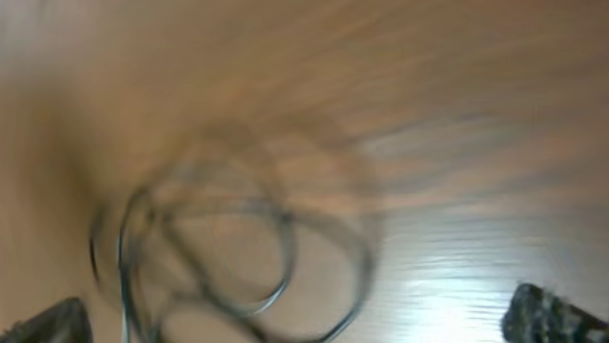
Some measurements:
What is the distance between the camera and point (231, 167)? 0.334 meters.
Point (292, 46) is how far from point (231, 167)? 0.105 meters.
distance camera point (292, 46) 0.287 meters.
Estimate the distance from the camera to point (456, 223). 0.246 meters.
Find the distance between point (524, 208) and point (8, 214). 0.635 meters.
